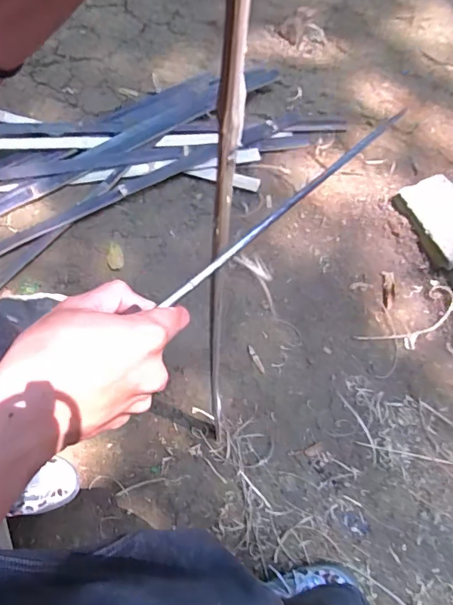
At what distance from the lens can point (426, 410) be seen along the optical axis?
0.969 meters

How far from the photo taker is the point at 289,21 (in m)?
1.563

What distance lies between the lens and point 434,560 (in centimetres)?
81.9

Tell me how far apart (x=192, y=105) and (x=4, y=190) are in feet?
1.737

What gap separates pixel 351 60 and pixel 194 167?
0.635 m

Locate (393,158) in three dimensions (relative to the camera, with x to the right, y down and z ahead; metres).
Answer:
(0.376, -0.319, 1.287)

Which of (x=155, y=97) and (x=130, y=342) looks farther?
(x=155, y=97)

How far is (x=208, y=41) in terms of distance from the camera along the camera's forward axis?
152.5cm

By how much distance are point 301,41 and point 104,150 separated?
28.00 inches

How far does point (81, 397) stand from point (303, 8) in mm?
1665

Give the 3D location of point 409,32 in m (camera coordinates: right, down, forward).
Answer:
(0.494, -0.748, 1.636)

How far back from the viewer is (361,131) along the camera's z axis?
4.350 ft

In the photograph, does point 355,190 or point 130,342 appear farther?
point 355,190

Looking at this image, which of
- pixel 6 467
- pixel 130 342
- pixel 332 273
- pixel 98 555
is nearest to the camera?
pixel 6 467

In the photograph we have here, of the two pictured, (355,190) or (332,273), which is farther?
(355,190)

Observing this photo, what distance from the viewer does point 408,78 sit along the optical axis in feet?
4.899

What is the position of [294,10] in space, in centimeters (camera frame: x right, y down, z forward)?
(16.5, -82.1, 158.4)

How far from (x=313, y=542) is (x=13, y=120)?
4.020ft

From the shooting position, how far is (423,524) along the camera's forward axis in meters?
0.848

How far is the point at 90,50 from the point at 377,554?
1509mm

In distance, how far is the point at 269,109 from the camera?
1.331 metres

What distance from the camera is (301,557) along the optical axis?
0.762 m

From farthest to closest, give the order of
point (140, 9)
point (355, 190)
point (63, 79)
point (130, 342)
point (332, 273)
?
point (140, 9) > point (63, 79) > point (355, 190) > point (332, 273) > point (130, 342)
